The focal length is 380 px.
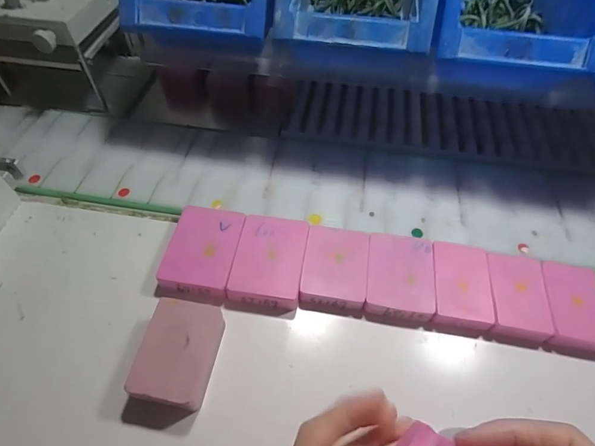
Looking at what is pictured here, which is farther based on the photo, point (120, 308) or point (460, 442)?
point (120, 308)

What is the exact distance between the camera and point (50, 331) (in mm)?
301

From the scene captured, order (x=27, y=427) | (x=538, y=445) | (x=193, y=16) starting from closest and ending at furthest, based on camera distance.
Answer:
(x=538, y=445), (x=27, y=427), (x=193, y=16)

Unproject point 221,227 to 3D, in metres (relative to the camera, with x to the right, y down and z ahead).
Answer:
(-0.067, 0.004, 0.336)

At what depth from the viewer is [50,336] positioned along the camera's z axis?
0.981 ft

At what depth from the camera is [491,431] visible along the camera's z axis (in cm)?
16.5

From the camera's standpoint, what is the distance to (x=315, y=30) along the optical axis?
0.973 feet

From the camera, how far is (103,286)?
325 mm

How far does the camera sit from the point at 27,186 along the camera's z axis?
37.6cm

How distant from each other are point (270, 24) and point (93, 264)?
25.3 cm

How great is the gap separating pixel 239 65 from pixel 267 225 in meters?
0.20

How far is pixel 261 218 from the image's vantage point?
0.34 meters

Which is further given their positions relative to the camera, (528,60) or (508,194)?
(508,194)

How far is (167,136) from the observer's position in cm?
42.8

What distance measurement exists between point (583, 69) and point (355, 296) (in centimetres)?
24.1

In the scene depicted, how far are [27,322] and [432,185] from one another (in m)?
0.38

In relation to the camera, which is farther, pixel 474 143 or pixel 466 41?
pixel 474 143

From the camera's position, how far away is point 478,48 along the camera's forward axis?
0.29 meters

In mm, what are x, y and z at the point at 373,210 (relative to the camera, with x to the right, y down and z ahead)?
(73, -12, 367)

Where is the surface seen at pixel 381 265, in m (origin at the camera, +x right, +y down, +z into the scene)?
(0.071, 0.036, 0.320)

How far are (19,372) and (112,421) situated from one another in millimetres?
85

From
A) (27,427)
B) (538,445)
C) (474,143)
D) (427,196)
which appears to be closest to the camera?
(538,445)

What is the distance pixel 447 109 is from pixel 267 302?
335mm
